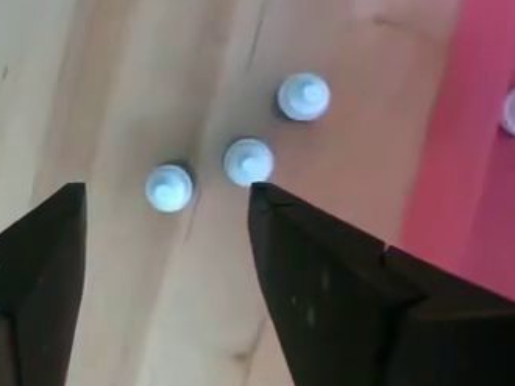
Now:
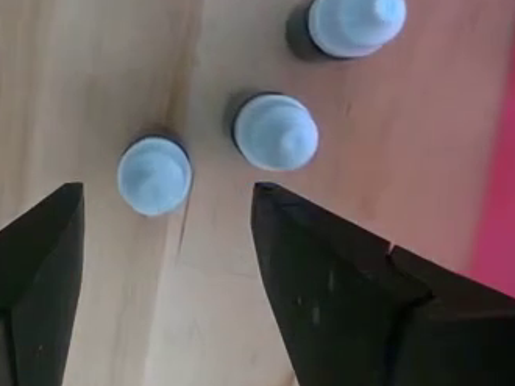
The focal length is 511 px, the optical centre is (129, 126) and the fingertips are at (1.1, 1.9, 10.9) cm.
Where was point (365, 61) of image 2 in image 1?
[314, 124]
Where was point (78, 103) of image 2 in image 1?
[128, 134]
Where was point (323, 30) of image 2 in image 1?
[285, 101]
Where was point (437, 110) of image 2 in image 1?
[368, 164]
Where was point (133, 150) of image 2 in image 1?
[157, 170]
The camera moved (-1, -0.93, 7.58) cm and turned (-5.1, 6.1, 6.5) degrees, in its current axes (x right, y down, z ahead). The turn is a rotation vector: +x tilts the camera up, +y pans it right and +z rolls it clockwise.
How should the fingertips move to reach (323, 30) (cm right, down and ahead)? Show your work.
Match in image 1: (285, 101)
Lens distortion: small
Corrected for the turn = (285, 101) rotated by (5.1, -6.1, -6.5) degrees = (222, 42)
Parallax in x = 222 − 323 = -101 px
Pixels from centre = 222 − 129 = 93 px
Depth = (focal length × move right − pixels from centre × move ahead) / parallax = (511 × (-1) − 93 × 7.58) / (-101) = (-511 − 704.94) / (-101) = -1215.94 / (-101) = 12.0 cm
Right of the camera = (x − centre x) × depth / focal length = (323 − 129) × 12.0 / 511 = 4.6 cm
Down from the camera = (y − centre y) × depth / focal length = (30 − 126) × 12.0 / 511 = -2.3 cm
Offset = (right, down, depth) − fingertips = (4.6, -2.3, 12.0) − (1.1, 1.9, 10.9) = (3.5, -4.2, 1.1) cm
Would closing now pinch that exact spot? no
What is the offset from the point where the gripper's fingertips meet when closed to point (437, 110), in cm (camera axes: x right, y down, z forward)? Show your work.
Match in image 1: (368, 164)
Lens distortion: small
Corrected for the turn = (368, 164) rotated by (5.1, -6.1, -6.5) degrees = (305, 95)
Parallax in x = 305 − 437 = -132 px
Pixels from centre = 305 − 129 = 176 px
Depth = (focal length × move right − pixels from centre × move ahead) / parallax = (511 × (-1) − 176 × 7.58) / (-132) = (-511 − 1334.08) / (-132) = -1845.08 / (-132) = 14.0 cm
Right of the camera = (x − centre x) × depth / focal length = (437 − 129) × 14.0 / 511 = 8.4 cm
Down from the camera = (y − centre y) × depth / focal length = (110 − 126) × 14.0 / 511 = -0.4 cm
Offset = (right, down, depth) − fingertips = (8.4, -0.4, 14.0) − (1.1, 1.9, 10.9) = (7.3, -2.3, 3.1) cm
Would closing now pinch that exact spot? no
